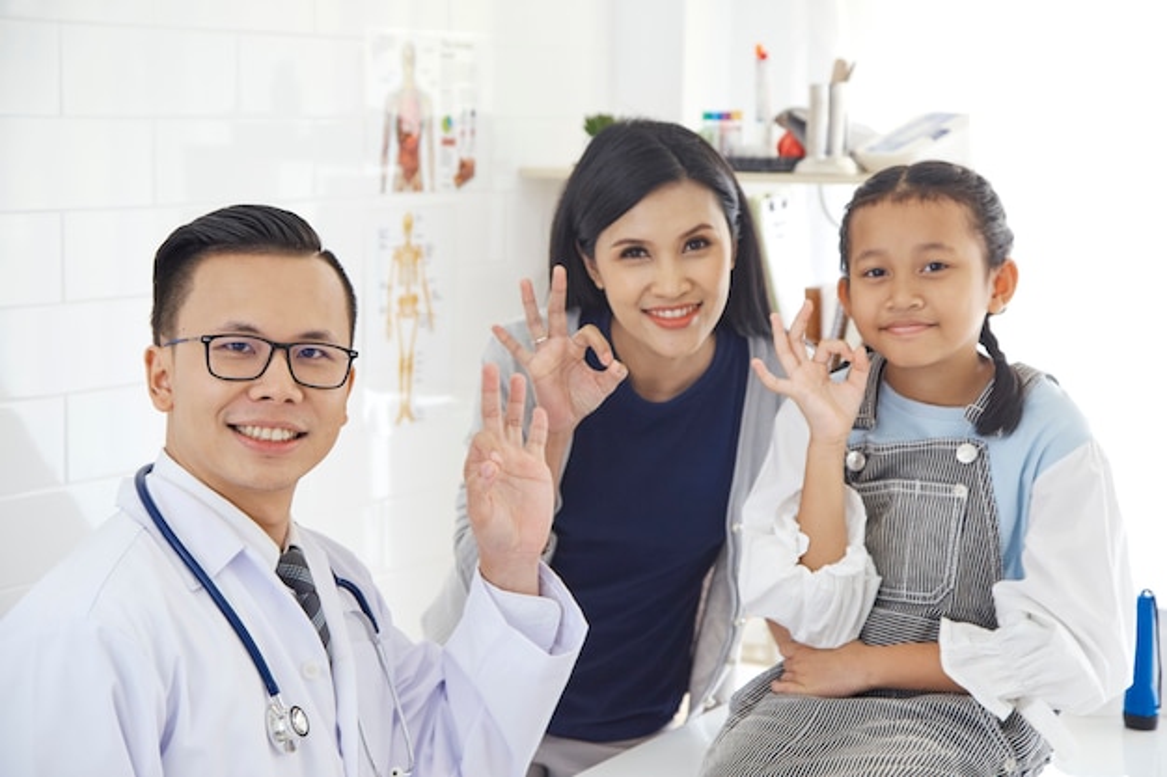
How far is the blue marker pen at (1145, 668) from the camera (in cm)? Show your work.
Edge pixels: (1147, 589), (1140, 731)
True span parallel to the image plane ≈ 18.4 cm
Span in the image = sqrt((1147 - 1140)^2 + (731 - 589)^2) = 142 px
Focal length ≈ 1590 px
Distance = focal length * true span / span in the image = 1590 * 18.4 / 142 = 206.0 cm
